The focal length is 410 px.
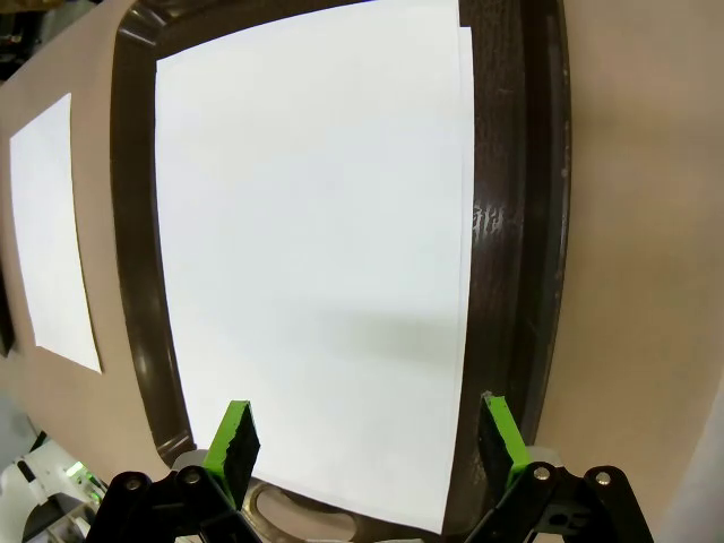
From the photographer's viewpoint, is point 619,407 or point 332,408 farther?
point 332,408

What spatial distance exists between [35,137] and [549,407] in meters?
0.557

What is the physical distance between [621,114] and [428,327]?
142mm

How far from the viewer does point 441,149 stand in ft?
0.594

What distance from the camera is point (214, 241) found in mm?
249

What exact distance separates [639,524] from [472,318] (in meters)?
0.136

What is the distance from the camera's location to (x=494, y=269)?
18.4 cm

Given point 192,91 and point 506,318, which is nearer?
point 506,318

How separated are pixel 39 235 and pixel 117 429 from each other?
248mm

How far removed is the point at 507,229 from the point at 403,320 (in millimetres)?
70

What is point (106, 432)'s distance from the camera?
408 mm

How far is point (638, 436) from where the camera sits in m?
0.176

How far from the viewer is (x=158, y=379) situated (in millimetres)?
297

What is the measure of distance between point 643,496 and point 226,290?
0.295 metres

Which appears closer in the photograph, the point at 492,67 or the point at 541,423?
the point at 492,67

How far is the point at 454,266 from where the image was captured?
192 millimetres

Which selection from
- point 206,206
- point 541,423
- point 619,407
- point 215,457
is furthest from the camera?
point 206,206

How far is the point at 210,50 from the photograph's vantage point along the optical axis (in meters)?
0.218

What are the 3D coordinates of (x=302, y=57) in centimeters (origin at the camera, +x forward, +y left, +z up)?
(19.6, 3.3, 12.3)

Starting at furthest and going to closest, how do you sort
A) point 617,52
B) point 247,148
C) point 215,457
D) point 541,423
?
1. point 247,148
2. point 541,423
3. point 617,52
4. point 215,457

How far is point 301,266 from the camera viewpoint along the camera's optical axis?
0.227 meters

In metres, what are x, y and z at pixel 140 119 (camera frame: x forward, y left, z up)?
(0.247, 0.161, 0.119)

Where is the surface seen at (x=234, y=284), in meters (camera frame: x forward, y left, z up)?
(0.250, 0.082, 0.000)
